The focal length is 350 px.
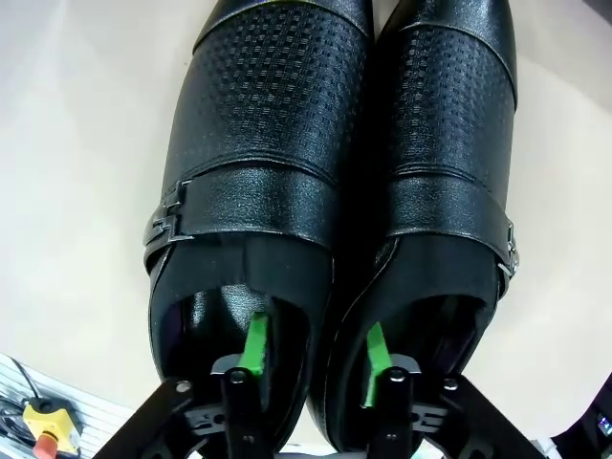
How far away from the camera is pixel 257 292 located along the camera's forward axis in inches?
3.96

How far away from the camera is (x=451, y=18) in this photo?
0.121 m

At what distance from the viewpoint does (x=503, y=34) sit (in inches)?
4.97

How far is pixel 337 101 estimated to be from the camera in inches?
4.63

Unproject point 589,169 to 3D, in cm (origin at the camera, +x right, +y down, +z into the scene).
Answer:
(20.2, -4.8, 18.5)

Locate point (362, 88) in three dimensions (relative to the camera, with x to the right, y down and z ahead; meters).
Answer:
(0.022, -0.058, 0.127)

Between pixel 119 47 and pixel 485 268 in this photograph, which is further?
pixel 119 47

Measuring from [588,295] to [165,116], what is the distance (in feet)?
1.107

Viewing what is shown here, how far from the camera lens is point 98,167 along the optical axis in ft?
0.580

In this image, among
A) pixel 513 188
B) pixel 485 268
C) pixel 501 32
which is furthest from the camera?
pixel 513 188

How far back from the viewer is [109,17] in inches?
5.82

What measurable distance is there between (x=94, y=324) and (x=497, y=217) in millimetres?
252

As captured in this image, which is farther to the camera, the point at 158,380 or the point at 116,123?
the point at 158,380

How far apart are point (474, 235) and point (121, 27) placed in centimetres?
20.4

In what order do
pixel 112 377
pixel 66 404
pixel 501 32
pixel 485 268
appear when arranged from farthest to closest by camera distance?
1. pixel 66 404
2. pixel 112 377
3. pixel 501 32
4. pixel 485 268

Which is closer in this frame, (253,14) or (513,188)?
(253,14)

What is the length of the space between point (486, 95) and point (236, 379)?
0.460 feet

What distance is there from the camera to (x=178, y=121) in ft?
0.433

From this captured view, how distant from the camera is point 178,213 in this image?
0.370 feet

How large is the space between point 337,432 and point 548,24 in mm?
259

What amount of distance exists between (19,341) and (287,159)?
0.292 meters

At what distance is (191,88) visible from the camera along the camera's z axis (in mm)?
129

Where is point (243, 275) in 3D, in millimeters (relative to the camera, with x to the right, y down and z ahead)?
(-19, 12, 102)
